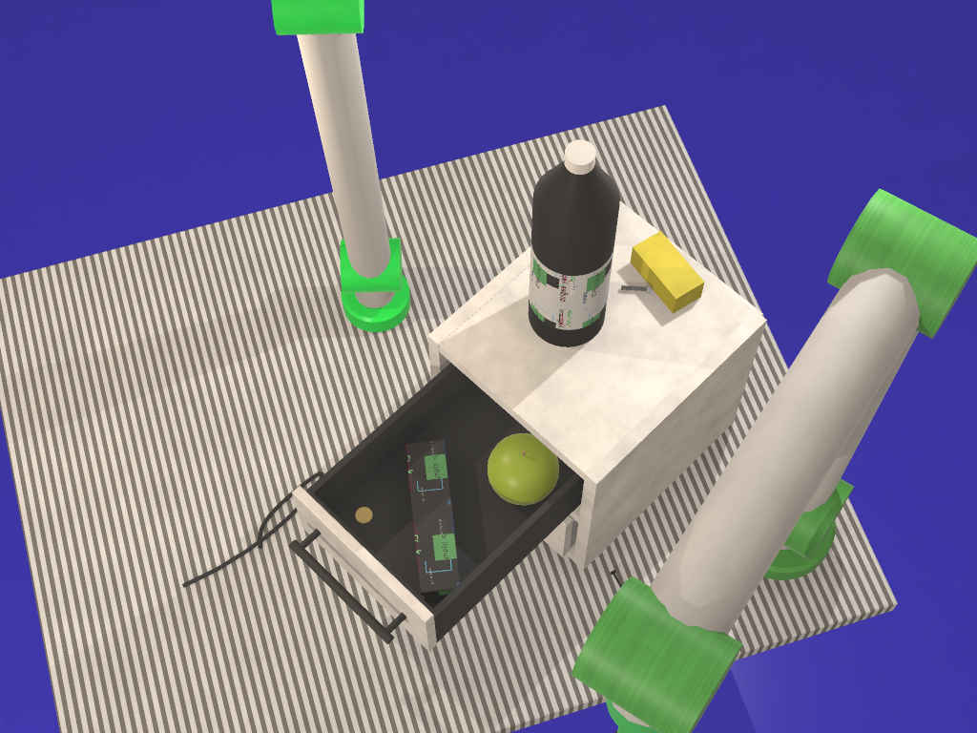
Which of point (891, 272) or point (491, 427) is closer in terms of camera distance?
point (891, 272)

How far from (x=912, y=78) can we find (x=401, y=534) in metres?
1.85

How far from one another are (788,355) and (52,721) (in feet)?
4.75

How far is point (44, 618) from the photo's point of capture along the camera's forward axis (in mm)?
1822

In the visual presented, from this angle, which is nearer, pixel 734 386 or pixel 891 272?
pixel 891 272

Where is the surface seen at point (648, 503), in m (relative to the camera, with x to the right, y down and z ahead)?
(0.201, 0.172, 1.876)

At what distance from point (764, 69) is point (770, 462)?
6.363 ft

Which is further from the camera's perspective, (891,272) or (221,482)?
(221,482)

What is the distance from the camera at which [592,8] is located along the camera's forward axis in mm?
3168

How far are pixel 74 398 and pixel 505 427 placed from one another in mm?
594

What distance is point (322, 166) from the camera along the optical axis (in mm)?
2978

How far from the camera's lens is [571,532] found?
1.78 metres

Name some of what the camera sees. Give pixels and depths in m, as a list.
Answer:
- bottle (571, 248): 1.507 m
- coin (363, 514): 1.725 m

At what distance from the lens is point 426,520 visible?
1681 millimetres

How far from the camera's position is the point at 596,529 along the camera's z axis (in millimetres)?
1754

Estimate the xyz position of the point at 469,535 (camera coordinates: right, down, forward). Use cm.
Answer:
(-2.1, 19.5, 171.5)

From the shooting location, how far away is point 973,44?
311.9cm

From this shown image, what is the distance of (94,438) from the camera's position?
193.5 cm
